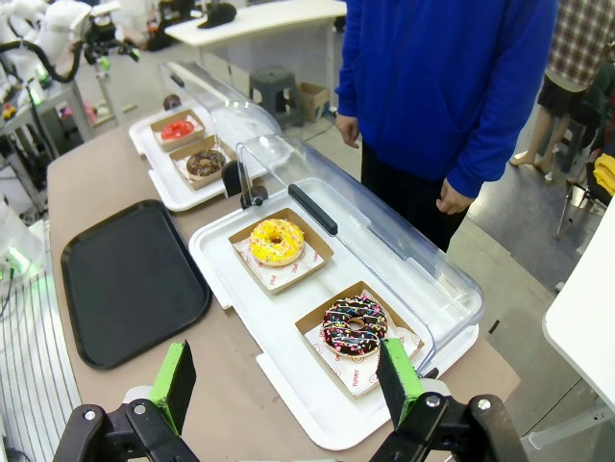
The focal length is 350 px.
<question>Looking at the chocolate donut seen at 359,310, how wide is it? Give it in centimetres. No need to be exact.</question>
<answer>9 cm, roughly.</answer>
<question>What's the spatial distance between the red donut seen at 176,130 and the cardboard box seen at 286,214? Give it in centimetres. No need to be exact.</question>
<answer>The distance is about 44 cm.</answer>
